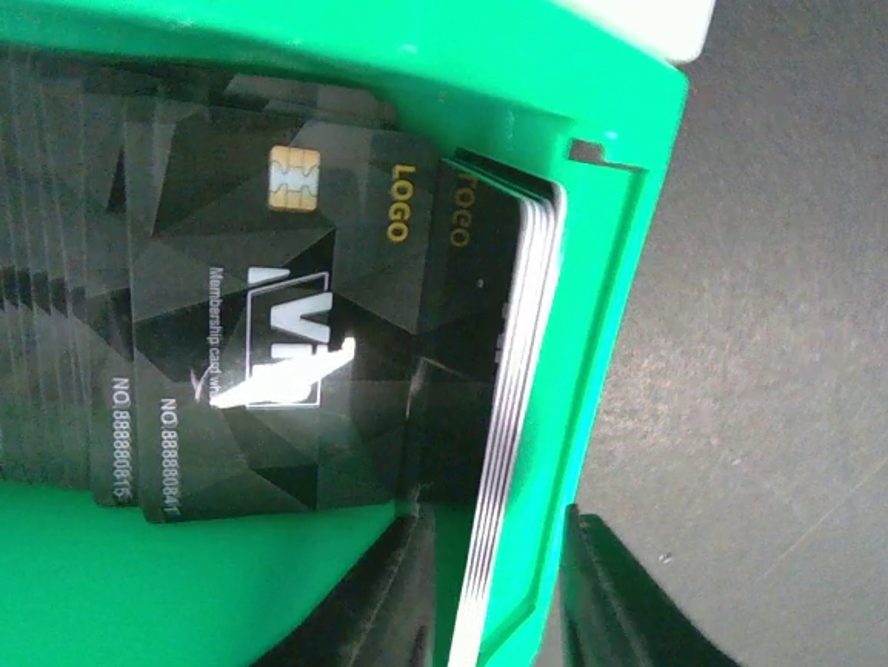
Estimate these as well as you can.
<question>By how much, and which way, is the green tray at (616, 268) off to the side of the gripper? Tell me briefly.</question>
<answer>0.019 m right.</answer>
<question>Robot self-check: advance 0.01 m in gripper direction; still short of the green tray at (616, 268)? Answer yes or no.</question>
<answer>yes</answer>
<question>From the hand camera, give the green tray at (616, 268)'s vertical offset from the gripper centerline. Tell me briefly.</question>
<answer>Just 0.038 m up.</answer>
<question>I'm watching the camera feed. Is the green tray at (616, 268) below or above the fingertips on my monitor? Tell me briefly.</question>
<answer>In the shot, the green tray at (616, 268) is above the fingertips.</answer>
